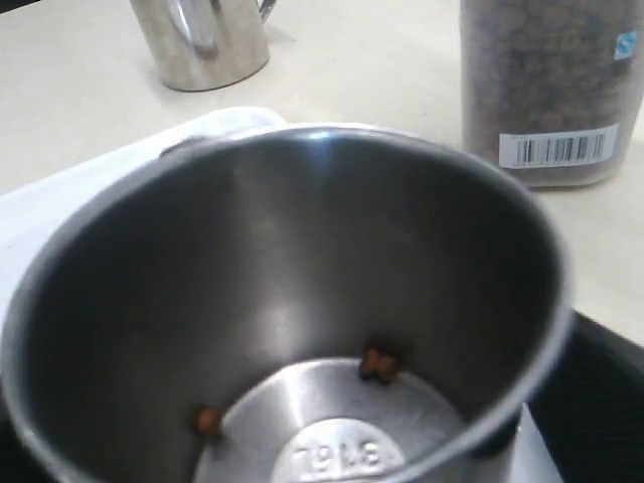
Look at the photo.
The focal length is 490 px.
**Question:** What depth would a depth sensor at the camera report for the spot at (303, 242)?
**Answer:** The camera is separated from the spot at (303, 242) by 13.1 cm.

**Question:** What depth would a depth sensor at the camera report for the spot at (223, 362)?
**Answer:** The camera is separated from the spot at (223, 362) by 13.3 cm.

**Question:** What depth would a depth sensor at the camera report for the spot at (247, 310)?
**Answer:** The camera is separated from the spot at (247, 310) by 13.3 cm.

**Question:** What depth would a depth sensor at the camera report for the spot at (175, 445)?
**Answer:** The camera is separated from the spot at (175, 445) by 12.0 cm.

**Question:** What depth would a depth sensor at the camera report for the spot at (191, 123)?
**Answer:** The camera is separated from the spot at (191, 123) by 29.4 cm.

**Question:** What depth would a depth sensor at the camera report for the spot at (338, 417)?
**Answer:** The camera is separated from the spot at (338, 417) by 13.4 cm.

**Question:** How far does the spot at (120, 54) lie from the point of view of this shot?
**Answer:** The spot at (120, 54) lies at roughly 41.2 cm from the camera.

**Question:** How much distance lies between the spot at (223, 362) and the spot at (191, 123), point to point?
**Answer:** A straight line from the spot at (223, 362) to the spot at (191, 123) would be 19.5 cm long.

